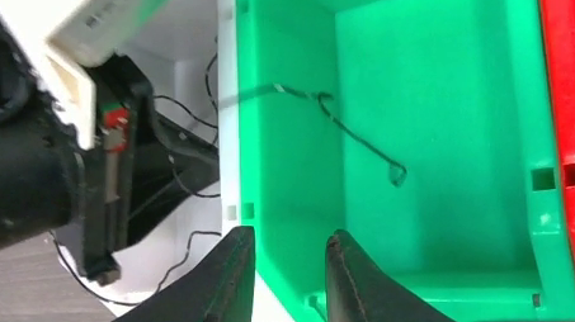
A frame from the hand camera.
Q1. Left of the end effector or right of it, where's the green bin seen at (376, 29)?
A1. right

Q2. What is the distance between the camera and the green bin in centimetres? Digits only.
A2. 28.7

